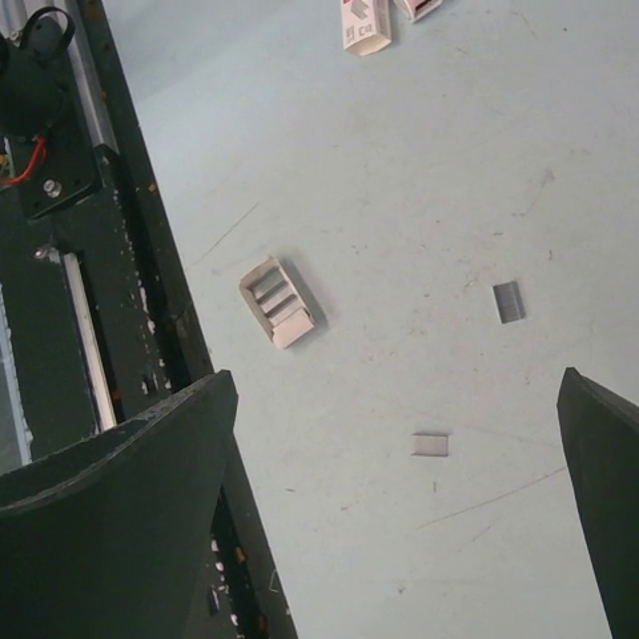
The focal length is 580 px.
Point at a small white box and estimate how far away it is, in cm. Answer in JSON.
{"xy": [366, 36], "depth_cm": 42.7}
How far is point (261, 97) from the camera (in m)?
0.457
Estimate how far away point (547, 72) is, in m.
0.406
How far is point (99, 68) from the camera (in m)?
0.511
